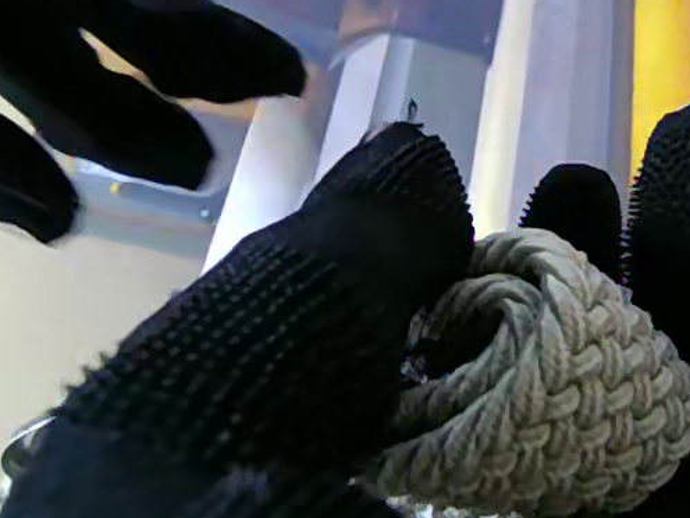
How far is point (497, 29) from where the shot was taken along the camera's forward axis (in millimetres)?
566

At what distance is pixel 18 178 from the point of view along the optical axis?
0.483 feet

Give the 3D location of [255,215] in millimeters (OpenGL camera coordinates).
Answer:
(-51, 27, -488)

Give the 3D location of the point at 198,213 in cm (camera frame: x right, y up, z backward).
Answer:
(-8.4, 2.8, -48.7)

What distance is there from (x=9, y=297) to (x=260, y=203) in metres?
0.14

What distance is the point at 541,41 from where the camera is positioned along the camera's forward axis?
1.853 feet

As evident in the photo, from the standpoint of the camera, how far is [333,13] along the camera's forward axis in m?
0.56

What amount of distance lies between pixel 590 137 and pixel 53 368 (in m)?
0.37

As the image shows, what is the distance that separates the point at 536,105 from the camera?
0.54 metres

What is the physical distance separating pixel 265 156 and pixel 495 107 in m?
0.17

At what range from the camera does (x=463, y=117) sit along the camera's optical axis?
1.740 feet

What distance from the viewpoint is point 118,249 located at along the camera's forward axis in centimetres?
47.5

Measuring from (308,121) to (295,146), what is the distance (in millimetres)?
22

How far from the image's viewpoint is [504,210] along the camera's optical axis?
0.50m

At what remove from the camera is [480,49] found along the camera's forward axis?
1.825ft

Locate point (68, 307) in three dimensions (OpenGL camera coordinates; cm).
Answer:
(-14.5, -2.5, -45.8)
